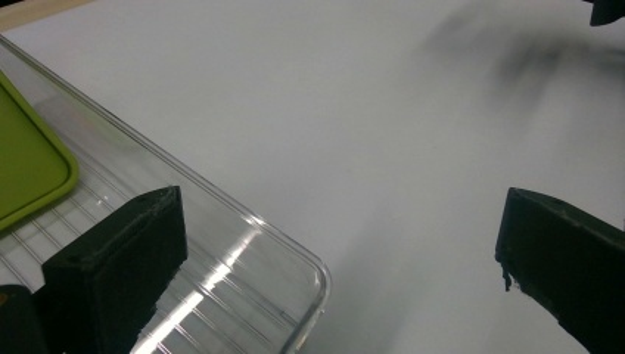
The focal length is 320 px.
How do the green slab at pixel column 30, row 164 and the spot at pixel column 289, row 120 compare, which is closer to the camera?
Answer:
green slab at pixel column 30, row 164
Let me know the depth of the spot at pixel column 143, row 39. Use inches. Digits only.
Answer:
11.7
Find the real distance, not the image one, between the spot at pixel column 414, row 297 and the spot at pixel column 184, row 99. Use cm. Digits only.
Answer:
21.5
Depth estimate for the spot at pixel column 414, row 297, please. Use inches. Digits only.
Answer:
6.8
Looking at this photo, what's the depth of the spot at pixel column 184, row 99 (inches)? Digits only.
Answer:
9.9
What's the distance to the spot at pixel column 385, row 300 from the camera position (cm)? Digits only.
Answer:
17.0
